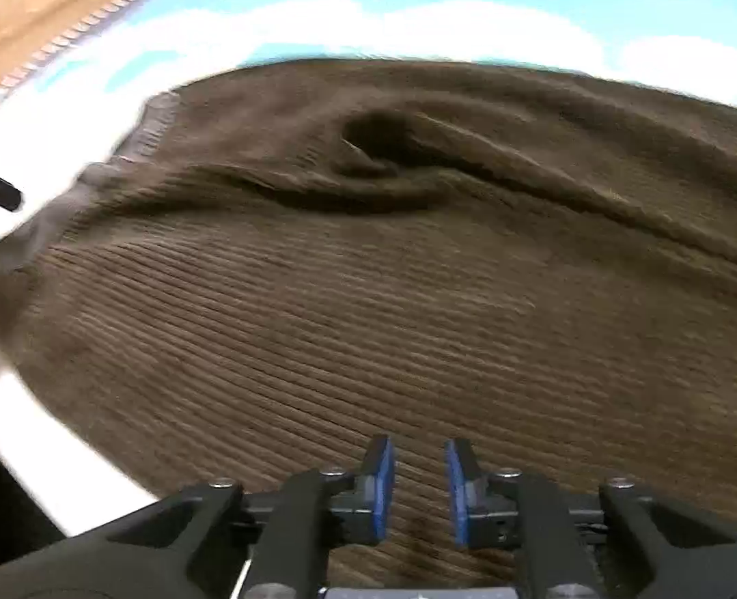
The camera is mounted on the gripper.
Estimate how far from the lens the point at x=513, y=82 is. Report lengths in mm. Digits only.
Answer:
391
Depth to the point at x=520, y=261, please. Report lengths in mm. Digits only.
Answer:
280
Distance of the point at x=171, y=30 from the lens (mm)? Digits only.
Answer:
771
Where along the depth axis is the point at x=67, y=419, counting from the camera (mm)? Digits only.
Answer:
281
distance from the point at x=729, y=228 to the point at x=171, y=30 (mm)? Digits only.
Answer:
889
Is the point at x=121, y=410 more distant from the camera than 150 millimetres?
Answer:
yep
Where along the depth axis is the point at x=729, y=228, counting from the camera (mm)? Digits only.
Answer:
258
